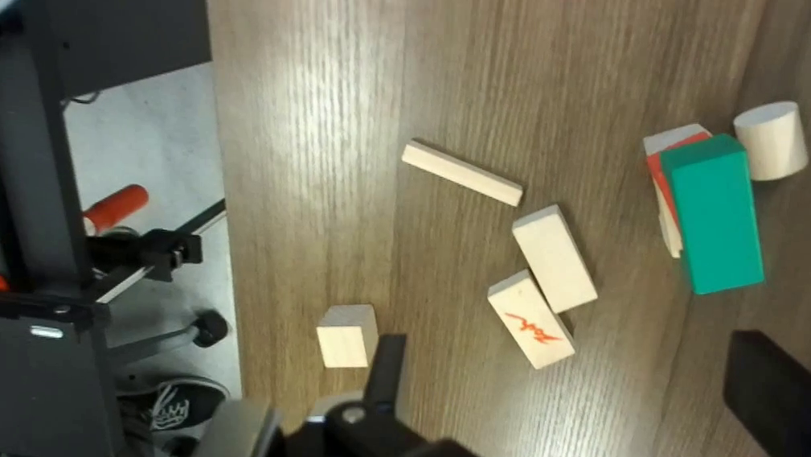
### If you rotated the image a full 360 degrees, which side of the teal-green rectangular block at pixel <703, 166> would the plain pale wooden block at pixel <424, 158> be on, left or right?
left

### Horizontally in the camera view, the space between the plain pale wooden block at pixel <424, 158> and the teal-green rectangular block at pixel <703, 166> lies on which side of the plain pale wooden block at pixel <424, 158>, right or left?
right

